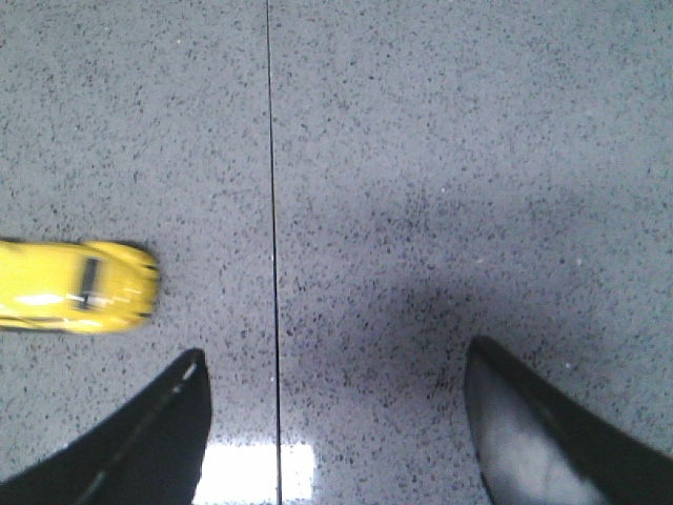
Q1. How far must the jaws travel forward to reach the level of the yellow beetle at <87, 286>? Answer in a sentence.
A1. Along the tool axis, the yellow beetle at <87, 286> sits beyond the tool tip by 123 millimetres.

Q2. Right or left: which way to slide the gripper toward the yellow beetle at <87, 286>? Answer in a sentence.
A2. From the hand's current position, the yellow beetle at <87, 286> is to the left.

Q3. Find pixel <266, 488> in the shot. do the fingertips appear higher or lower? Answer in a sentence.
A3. The fingertips are higher in the shot.

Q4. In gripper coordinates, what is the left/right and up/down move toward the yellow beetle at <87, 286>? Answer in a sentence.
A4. The alignment correction needed for the yellow beetle at <87, 286> in the gripper frame is 119 millimetres to the left and 35 millimetres down.

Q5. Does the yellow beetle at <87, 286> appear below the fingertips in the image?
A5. No.

